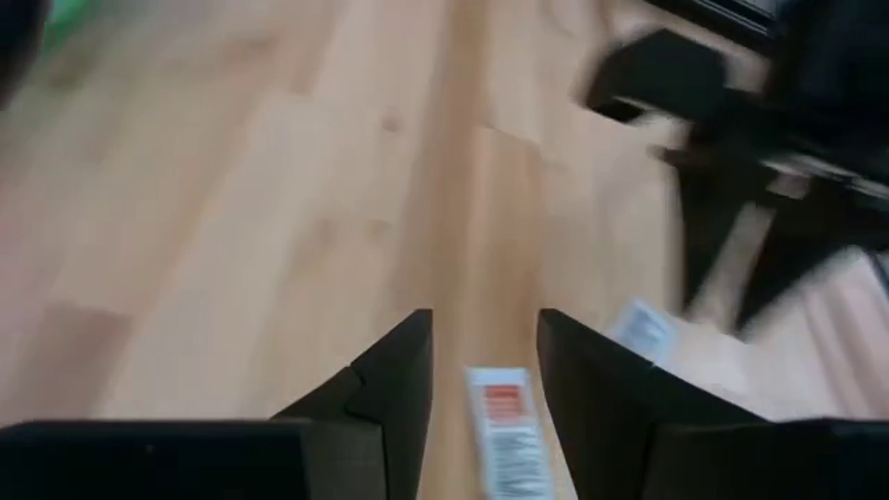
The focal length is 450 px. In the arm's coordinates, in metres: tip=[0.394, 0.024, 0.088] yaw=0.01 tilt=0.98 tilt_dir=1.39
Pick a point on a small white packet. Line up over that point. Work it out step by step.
Small white packet: pixel (507, 424)
Going straight down, the gripper lands at: (406, 429)
Error right in the picture ≈ 0.046 m
Error up in the picture ≈ 0.006 m
Picture right, in the arm's axes = (cos(yaw), sin(yaw)) = (cos(0.01), sin(0.01)) = (1.000, 0.010)
Picture up, in the arm's axes = (-sin(yaw), cos(yaw)) = (-0.010, 1.000)
Move = error right × picture right + error up × picture up = 0.046 × (1.000, 0.010) + 0.006 × (-0.010, 1.000) = (0.046, 0.006) m
Target = tip + move = (0.394, 0.024) + (0.046, 0.006) = (0.440, 0.030) m
Distance to move = √(0.046² + 0.006²) = 0.046 m
Lined up before the move (within 0.02 m)? 0.046 ≥ 0.02, so no
